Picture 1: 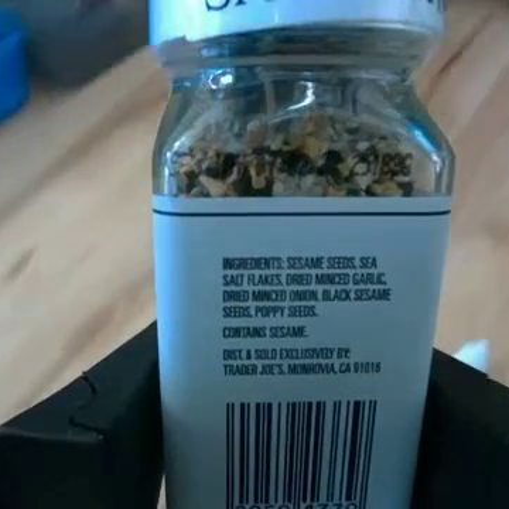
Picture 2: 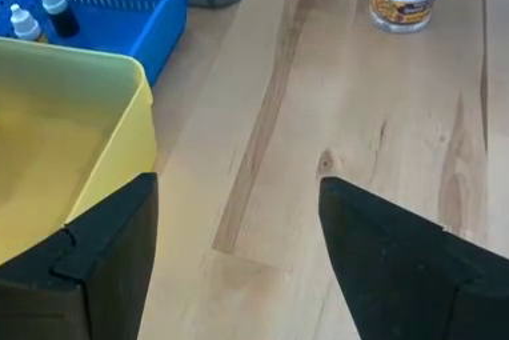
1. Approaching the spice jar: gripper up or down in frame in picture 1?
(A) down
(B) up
B
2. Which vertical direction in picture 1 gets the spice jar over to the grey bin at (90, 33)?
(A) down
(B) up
B
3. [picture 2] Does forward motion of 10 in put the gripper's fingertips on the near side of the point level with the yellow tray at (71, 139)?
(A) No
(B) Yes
A
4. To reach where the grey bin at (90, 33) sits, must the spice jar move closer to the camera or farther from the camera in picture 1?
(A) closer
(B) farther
B
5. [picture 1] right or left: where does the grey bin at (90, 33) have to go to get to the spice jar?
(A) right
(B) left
A
